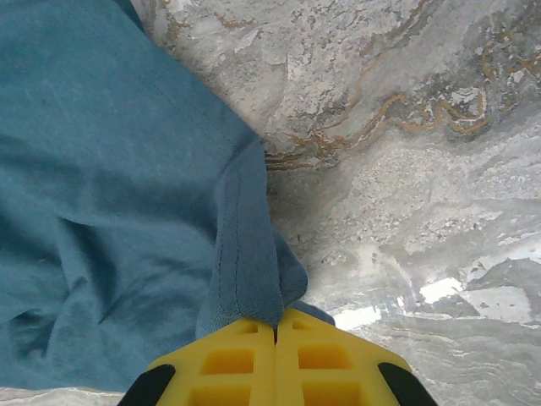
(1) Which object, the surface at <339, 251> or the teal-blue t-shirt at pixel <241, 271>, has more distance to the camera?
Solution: the surface at <339, 251>
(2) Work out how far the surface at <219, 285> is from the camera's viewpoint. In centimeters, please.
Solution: 10.2 cm
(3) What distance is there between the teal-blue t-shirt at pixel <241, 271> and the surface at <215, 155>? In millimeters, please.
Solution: 83 mm
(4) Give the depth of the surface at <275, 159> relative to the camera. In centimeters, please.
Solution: 16.8 cm
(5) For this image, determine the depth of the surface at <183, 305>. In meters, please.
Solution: 0.183 m
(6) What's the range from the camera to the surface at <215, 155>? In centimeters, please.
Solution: 17.1 cm
